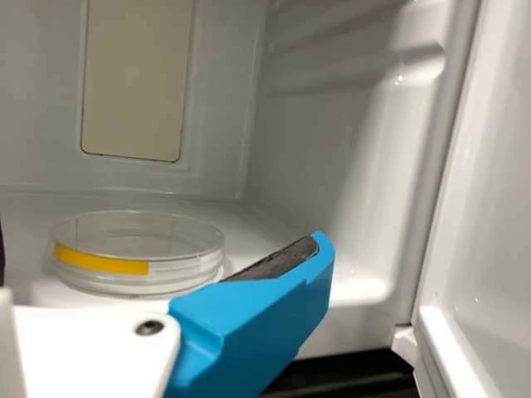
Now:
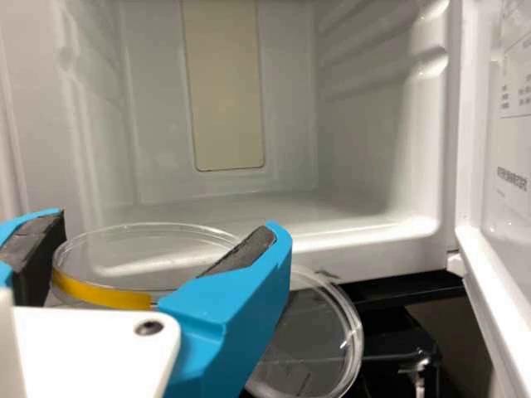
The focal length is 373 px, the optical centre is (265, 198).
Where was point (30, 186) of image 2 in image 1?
out of view
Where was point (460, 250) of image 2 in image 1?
[416, 329]
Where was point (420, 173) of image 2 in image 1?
[376, 208]
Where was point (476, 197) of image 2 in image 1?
[449, 258]
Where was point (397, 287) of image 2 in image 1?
[322, 371]
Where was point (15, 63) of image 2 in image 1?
out of view
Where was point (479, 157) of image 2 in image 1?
[464, 203]
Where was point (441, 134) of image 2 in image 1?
[420, 160]
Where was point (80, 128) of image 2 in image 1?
out of view
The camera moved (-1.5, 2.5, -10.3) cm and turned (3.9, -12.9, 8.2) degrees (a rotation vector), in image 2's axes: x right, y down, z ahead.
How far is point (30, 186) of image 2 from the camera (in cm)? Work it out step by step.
In image 1: out of view, so can't triangulate
Estimated depth ~ 24.2 cm
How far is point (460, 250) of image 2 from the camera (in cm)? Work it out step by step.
In image 1: (416, 329)
Lens distortion: small
Corrected for the turn = (416, 329) rotated by (-3.9, 12.9, -8.2) degrees = (555, 345)
Parallax in x = 555 - 460 = 95 px
Pixels from centre = 555 - 265 = 290 px
Depth = (focal length * move right - pixels from centre * move ahead) / parallax = (373 * (-1.5) - 290 * (-10.3)) / 95 = (-559.5 - (-2987)) / 95 = 2427.5 / 95 = 25.6 cm
